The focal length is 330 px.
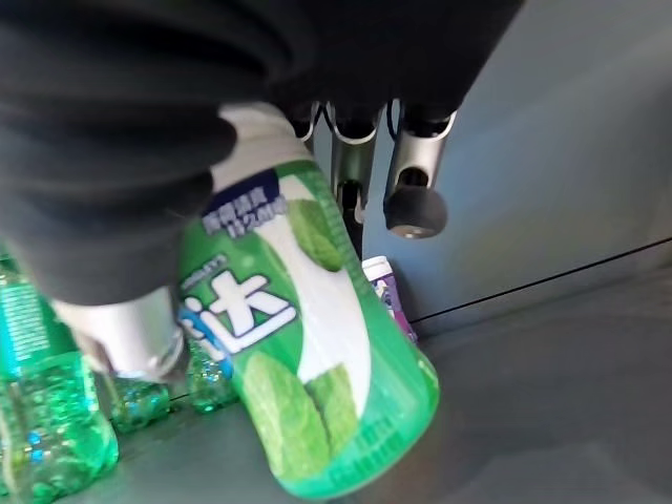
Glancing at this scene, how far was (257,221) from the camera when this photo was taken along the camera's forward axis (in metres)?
0.077

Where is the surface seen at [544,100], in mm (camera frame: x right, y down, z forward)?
(157, -117, 231)

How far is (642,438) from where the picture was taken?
8.8 cm

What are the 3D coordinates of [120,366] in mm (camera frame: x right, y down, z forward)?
(-47, 23, 78)

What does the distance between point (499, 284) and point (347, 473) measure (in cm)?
25.5

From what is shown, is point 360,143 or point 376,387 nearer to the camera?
point 376,387

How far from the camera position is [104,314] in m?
0.069

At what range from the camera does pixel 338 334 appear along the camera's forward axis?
3.07 inches

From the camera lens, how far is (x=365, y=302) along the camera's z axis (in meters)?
0.082

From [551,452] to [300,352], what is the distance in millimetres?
83

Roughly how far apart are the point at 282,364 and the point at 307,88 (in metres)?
0.063

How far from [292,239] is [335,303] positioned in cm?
1.8

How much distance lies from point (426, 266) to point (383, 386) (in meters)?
0.243

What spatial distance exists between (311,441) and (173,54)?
0.078m

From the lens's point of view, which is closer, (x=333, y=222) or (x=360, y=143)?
(x=333, y=222)

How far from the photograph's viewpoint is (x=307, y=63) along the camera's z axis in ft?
0.207

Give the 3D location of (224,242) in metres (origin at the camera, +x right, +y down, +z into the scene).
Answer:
(-0.022, -0.006, 0.076)

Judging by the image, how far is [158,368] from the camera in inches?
3.21

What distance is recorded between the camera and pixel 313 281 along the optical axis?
0.078 m

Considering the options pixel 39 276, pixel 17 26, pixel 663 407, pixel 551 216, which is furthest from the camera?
pixel 551 216

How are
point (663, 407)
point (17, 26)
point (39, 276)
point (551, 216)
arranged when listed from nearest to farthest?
point (17, 26) → point (39, 276) → point (663, 407) → point (551, 216)

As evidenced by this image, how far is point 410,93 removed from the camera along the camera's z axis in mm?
80

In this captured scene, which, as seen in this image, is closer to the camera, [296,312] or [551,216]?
[296,312]
